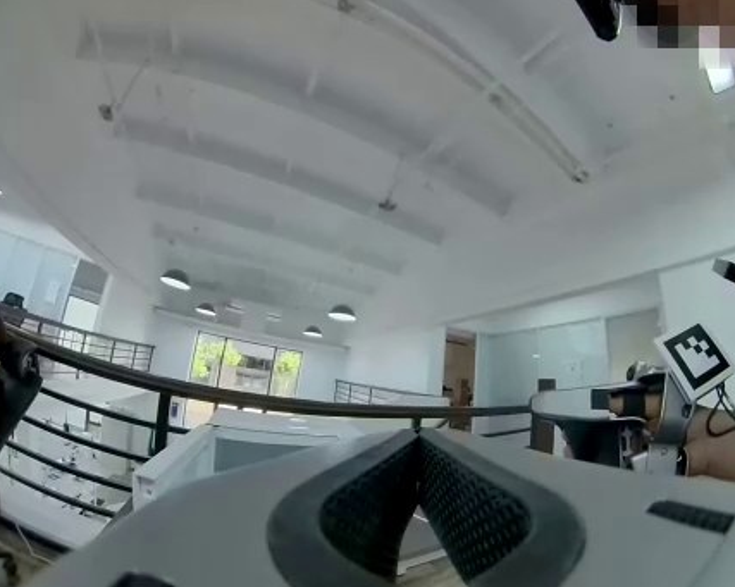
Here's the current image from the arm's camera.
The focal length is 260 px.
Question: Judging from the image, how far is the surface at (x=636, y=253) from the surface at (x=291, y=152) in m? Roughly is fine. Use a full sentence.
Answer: The Euclidean distance from the surface at (x=636, y=253) to the surface at (x=291, y=152) measures 4.2 m.

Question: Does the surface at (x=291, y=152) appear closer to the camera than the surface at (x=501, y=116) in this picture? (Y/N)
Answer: N

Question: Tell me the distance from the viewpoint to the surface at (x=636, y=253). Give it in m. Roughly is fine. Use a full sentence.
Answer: The distance from the camera to the surface at (x=636, y=253) is 1.6 m.

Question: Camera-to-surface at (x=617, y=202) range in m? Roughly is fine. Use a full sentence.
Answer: The distance from the camera to the surface at (x=617, y=202) is 1.8 m.

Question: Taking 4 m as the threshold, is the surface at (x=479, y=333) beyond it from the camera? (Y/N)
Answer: Y

